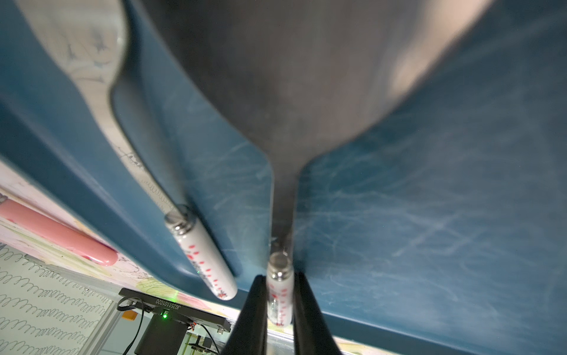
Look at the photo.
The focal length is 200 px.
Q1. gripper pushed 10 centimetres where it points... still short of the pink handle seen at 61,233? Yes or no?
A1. No

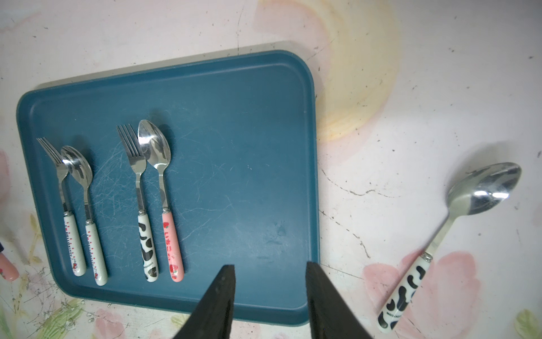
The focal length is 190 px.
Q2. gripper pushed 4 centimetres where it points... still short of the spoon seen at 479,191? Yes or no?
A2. Yes

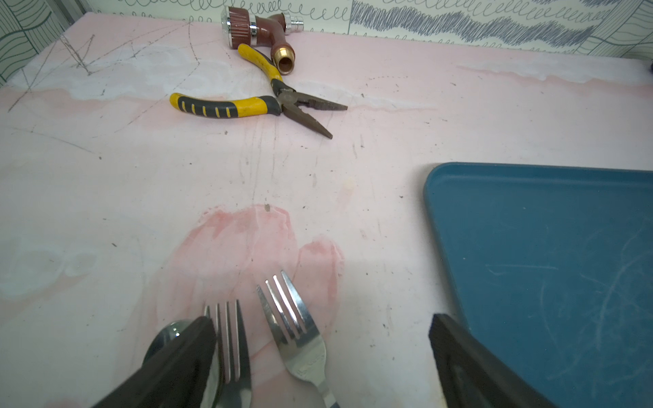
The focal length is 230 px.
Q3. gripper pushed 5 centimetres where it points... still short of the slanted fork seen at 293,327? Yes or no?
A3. No

